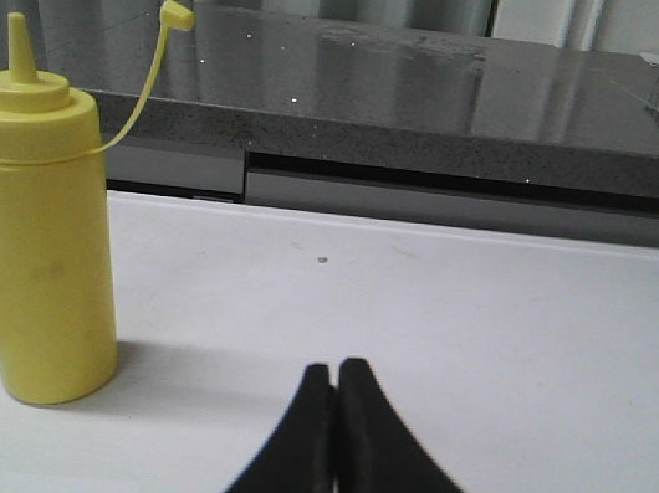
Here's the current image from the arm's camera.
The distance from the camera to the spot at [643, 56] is 107.2 cm.
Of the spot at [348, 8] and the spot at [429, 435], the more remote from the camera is the spot at [348, 8].
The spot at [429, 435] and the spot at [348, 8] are 94.3 cm apart.
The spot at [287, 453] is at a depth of 8.2 cm.
